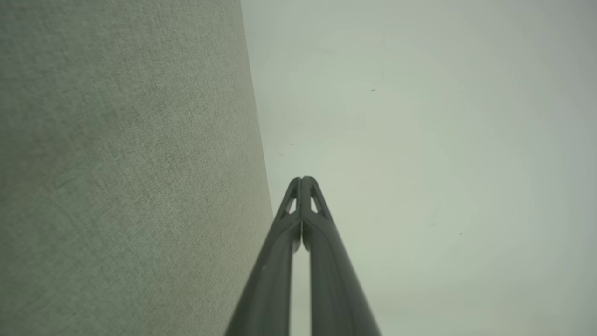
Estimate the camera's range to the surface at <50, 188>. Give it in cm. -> About 10.3cm.
